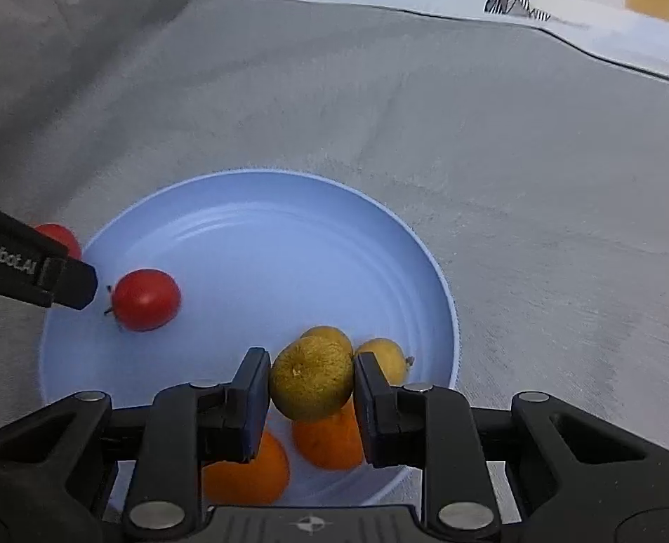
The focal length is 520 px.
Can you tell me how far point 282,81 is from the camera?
1.243 feet

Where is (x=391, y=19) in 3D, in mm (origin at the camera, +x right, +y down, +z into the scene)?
(52, -222, 426)

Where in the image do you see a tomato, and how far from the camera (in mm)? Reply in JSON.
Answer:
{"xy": [144, 297], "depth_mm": 241}

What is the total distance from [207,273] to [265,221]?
4.4 cm

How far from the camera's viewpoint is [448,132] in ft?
1.131

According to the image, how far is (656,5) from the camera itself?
0.426m

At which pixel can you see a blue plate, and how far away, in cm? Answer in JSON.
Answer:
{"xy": [428, 261], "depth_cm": 25.2}

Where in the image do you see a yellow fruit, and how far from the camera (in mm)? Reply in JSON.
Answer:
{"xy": [312, 378], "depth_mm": 129}

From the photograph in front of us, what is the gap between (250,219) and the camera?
0.287m

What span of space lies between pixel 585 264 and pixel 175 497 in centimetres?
27.5

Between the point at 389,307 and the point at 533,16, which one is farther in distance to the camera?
the point at 533,16

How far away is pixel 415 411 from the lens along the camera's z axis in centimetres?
10.1

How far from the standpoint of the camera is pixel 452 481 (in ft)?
0.223

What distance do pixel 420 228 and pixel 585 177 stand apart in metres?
0.124

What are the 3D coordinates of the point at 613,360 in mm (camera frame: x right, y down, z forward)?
(144, 47, 243)

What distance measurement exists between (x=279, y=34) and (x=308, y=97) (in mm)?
96

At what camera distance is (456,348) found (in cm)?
22.4

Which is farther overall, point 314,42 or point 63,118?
point 314,42

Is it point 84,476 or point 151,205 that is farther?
point 151,205

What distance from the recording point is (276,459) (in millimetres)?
197
